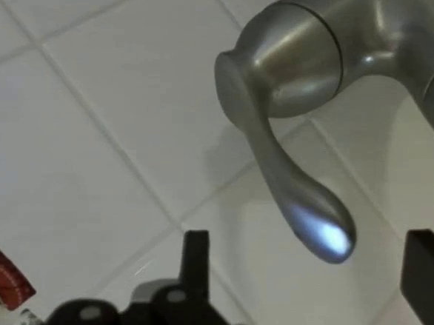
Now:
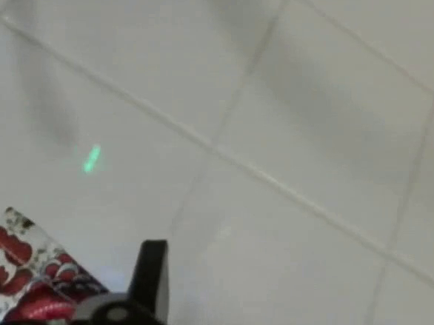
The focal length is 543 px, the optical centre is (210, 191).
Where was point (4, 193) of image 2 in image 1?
out of view
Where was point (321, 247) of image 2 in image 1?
out of view
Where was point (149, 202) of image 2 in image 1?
out of view
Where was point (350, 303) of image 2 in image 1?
out of view
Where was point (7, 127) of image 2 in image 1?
hidden
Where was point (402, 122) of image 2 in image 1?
out of view
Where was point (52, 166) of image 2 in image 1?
out of view
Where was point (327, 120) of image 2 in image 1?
out of view
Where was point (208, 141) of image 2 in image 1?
out of view
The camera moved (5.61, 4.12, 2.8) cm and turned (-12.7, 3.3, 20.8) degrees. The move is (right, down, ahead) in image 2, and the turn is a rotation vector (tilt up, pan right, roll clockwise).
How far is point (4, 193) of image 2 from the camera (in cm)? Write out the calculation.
Match in image 1: out of view, so can't triangulate
Estimated depth ≈ 22.1 cm
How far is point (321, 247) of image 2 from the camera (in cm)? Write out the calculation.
Match in image 1: out of view, so can't triangulate
Estimated depth ≈ 27.6 cm
